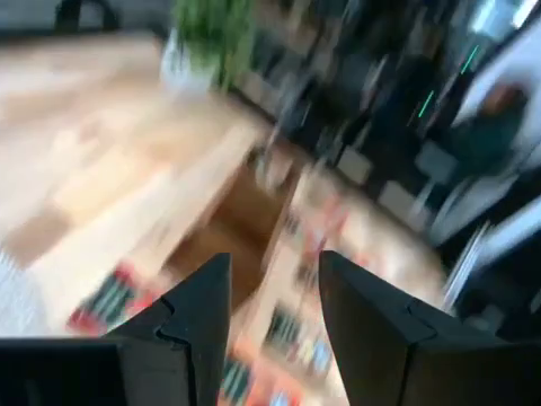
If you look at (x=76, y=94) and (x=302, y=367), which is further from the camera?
(x=76, y=94)

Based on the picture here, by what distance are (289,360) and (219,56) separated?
41.9 centimetres

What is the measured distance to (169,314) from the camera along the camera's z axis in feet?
0.22

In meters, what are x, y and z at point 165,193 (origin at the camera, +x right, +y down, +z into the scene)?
(-0.116, -0.011, 0.393)

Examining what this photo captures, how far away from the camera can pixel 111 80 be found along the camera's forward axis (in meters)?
0.48

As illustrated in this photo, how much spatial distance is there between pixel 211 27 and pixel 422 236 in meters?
0.57

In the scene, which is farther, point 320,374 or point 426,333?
point 320,374

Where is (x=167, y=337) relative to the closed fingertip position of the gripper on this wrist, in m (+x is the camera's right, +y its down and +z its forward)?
(-0.019, 0.002, -0.051)

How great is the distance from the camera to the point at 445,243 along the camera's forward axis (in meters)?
0.77

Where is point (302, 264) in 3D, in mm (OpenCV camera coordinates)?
(39, 76, 458)

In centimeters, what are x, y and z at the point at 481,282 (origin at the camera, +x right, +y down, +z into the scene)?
(44.0, 16.6, 79.0)

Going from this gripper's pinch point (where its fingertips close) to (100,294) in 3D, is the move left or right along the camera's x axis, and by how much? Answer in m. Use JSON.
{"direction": "left", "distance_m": 0.130}

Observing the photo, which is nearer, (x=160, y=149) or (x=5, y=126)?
(x=5, y=126)

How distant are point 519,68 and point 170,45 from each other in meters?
1.72

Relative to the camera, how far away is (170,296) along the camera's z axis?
75 mm

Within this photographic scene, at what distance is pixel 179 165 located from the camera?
1.467 feet

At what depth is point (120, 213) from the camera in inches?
13.16

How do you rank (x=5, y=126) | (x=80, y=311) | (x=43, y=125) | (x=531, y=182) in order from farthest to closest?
(x=531, y=182) > (x=43, y=125) > (x=5, y=126) > (x=80, y=311)

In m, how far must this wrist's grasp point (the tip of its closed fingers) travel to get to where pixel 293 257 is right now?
0.35

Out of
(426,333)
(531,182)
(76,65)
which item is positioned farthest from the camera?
(531,182)

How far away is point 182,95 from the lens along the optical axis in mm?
586

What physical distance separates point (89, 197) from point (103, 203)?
0.042 ft

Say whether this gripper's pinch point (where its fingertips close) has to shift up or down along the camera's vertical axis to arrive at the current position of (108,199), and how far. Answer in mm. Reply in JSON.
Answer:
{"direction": "up", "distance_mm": 24}

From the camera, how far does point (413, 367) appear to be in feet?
0.20

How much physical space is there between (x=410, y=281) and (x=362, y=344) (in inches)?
23.00

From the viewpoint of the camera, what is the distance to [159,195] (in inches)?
15.20

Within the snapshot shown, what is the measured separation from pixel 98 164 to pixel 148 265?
127 mm
